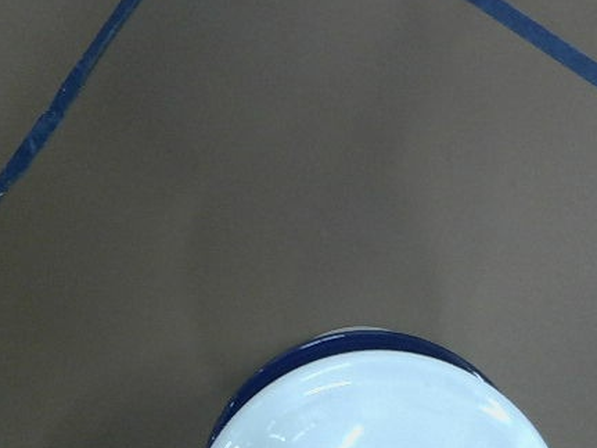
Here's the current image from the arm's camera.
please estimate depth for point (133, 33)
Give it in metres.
0.318 m.
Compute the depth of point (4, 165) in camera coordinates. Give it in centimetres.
31.8 cm.
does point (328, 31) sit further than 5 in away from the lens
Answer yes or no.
Yes.
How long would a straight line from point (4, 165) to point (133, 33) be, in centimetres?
8.8 cm.
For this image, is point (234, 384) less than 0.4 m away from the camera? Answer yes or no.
Yes.
